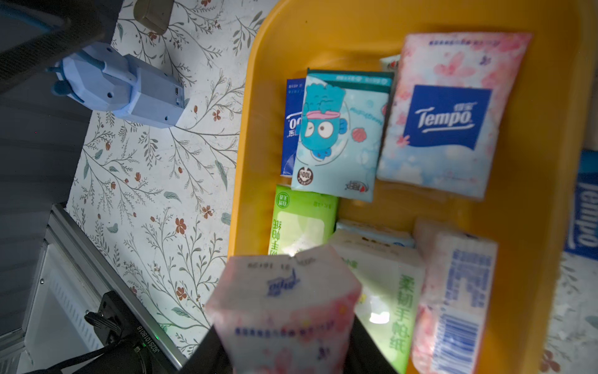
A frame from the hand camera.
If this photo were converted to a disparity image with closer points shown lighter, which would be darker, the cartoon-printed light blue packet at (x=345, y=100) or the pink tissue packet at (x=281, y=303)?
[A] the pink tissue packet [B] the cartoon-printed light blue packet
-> B
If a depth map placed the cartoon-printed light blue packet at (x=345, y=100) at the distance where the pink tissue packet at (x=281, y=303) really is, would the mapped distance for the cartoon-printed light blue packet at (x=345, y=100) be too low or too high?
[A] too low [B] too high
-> A
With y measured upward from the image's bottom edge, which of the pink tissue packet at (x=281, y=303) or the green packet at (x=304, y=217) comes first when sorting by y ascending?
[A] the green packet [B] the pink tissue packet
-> B
